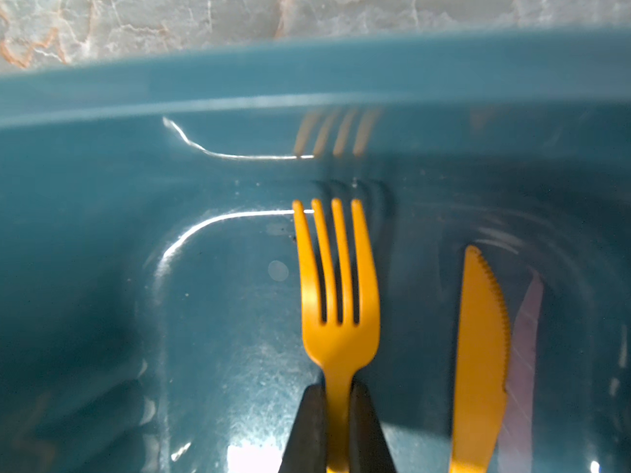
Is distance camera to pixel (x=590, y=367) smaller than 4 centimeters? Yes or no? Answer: No
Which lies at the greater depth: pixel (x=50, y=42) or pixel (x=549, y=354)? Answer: Of pixel (x=50, y=42) and pixel (x=549, y=354), the more remote from the camera is pixel (x=50, y=42).
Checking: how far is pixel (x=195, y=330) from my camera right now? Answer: Pixel (x=195, y=330) lies at roughly 11.1 centimeters from the camera.
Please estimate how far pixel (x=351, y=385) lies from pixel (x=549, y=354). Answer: The segment joining pixel (x=351, y=385) and pixel (x=549, y=354) has a length of 5.6 centimeters.
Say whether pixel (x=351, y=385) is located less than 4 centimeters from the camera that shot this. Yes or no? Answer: No
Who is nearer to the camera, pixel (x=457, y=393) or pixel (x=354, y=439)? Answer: Between pixel (x=457, y=393) and pixel (x=354, y=439), the one more in the foreground is pixel (x=354, y=439).
